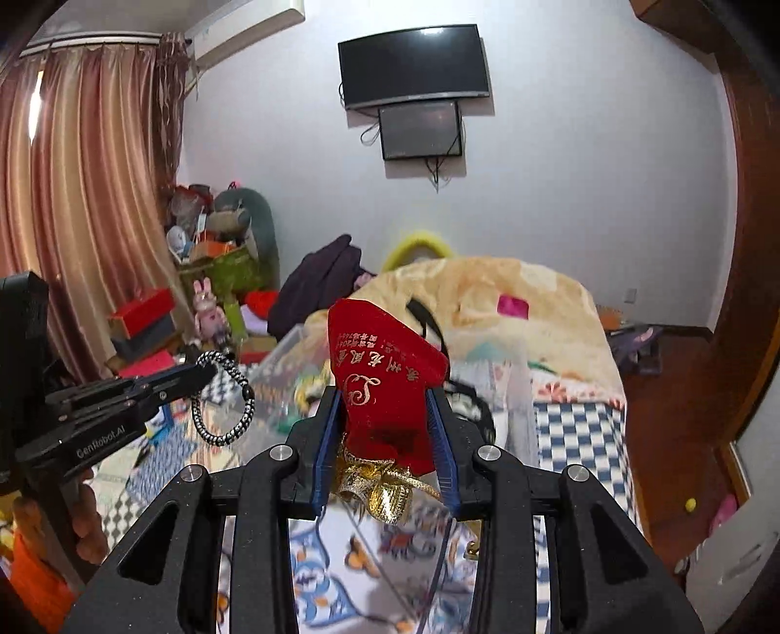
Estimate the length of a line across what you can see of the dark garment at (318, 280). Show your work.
Actual size ~ 38.6 cm
Edges: (268, 313), (360, 253)
Size in pixels = sqrt((360 - 268)**2 + (313 - 253)**2) = 110 px
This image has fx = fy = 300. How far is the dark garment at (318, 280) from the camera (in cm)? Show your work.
Depth = focal length * actual size / size in pixels = 300 * 38.6 / 110 = 105.3 cm
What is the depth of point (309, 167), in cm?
154.0
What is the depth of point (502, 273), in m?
0.780
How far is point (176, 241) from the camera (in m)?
1.601
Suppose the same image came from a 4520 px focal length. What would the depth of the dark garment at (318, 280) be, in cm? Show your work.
Depth = focal length * actual size / size in pixels = 4520 * 38.6 / 110 = 1586.1 cm
